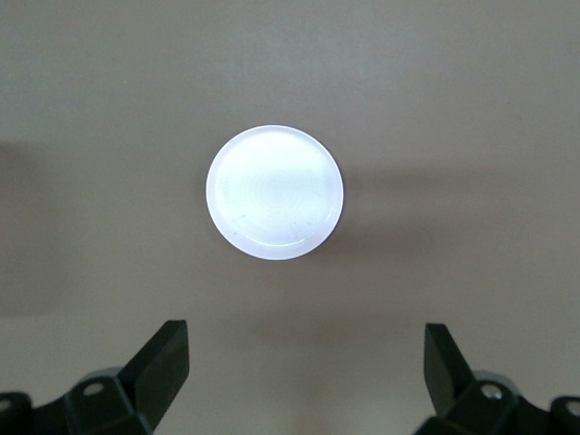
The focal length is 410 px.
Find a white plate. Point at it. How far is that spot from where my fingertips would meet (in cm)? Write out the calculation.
Where the fingertips would meet: pixel (309, 333), depth ≈ 16.4 cm
White plate: pixel (274, 184), depth ≈ 55.0 cm
Forward = object depth − fingertip depth = 55.0 − 16.4 = 38.6 cm
Right of the fingertips ≈ -7.3 cm
Down from the fingertips ≈ -6.3 cm
Distance = √(forward² + right² + down²) = √(38.6² + (-7.3)² + (-6.3)²) = 39.8 cm
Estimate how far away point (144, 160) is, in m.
0.55
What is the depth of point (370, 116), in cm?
53.6
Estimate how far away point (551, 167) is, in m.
0.55
